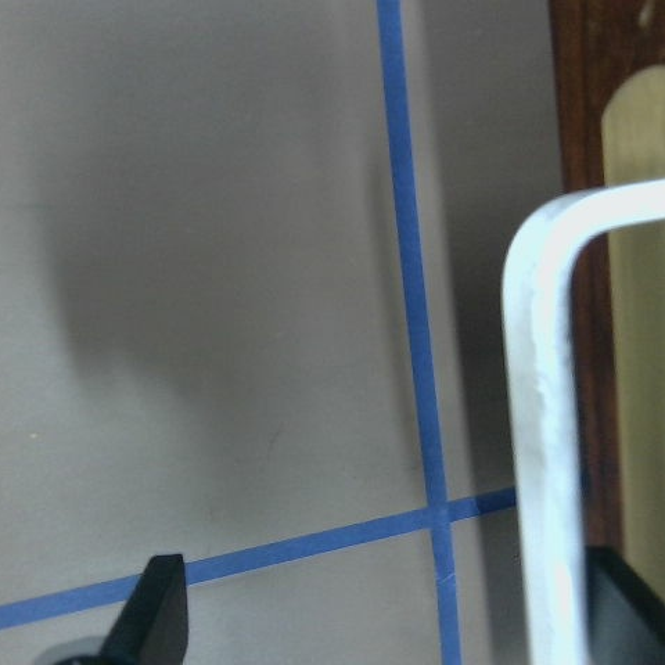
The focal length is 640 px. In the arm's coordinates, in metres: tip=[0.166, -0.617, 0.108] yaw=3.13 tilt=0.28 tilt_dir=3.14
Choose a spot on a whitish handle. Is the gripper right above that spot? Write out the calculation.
Whitish handle: at (546, 416)
Spot straight below the gripper: (283, 444)
Error right in the picture ≈ 0.027 m
Error up in the picture ≈ 0.042 m
Picture right, in the arm's axes = (cos(yaw), sin(yaw)) = (cos(3.13), sin(3.13)) = (-1.000, 0.012)
Picture up, in the arm's axes = (-sin(yaw), cos(yaw)) = (-0.012, -1.000)
Move = error right · picture right + error up · picture up = 0.027 · (-1.000, 0.012) + 0.042 · (-0.012, -1.000) = (-0.028, -0.042) m
New position = tip + move = (0.166, -0.617) + (-0.028, -0.042) = (0.138, -0.659) m
Distance to move = √((-0.028)² + (-0.042)²) = 0.050 m
Lined up (within 0.02 m)? 0.050 ≥ 0.02, so no
